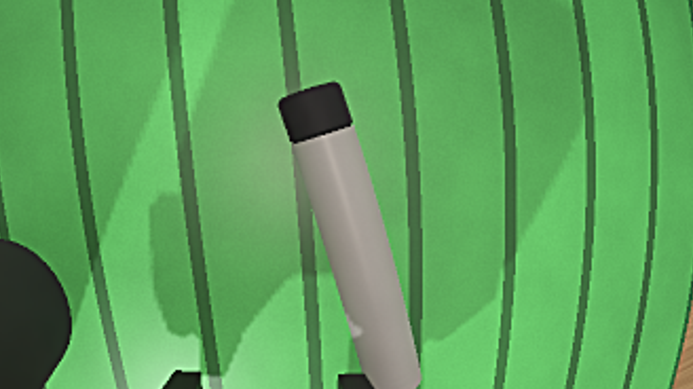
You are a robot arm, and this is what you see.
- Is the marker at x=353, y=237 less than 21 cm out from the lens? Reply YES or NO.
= YES
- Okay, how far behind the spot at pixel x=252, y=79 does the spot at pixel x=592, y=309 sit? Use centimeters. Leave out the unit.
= 3
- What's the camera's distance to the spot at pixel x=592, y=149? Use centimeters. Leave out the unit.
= 15
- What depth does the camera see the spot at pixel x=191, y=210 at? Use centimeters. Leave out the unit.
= 13
